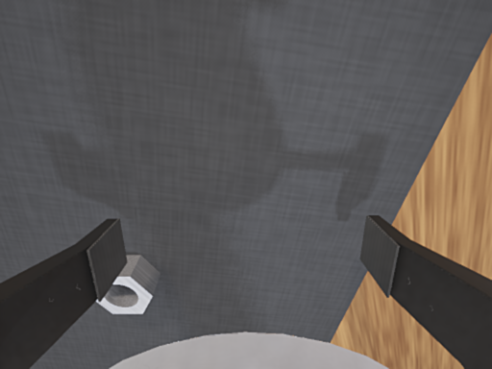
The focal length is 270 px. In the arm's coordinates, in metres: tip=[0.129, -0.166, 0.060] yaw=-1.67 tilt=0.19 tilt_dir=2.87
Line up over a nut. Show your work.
Nut: pixel (136, 280)
Spot straight below the gripper: (245, 208)
Gap right in the picture ≈ -0.061 m
Gap up in the picture ≈ -0.038 m
Picture right, in the arm's axes = (cos(yaw), sin(yaw)) = (cos(-1.67), sin(-1.67)) = (-0.099, -0.995)
Picture up, in the arm's axes = (-sin(yaw), cos(yaw)) = (0.995, -0.099)
Move = gap right × picture right + gap up × picture up = -0.061 × (-0.099, -0.995) + (-0.038) × (0.995, -0.099) = (-0.032, 0.064) m
Target = tip + move = (0.129, -0.166) + (-0.032, 0.064) = (0.097, -0.102) m
Distance to move = √((-0.032)² + 0.064²) = 0.072 m
Lined up already (within 0.02 m)? 0.072 ≥ 0.02, so no
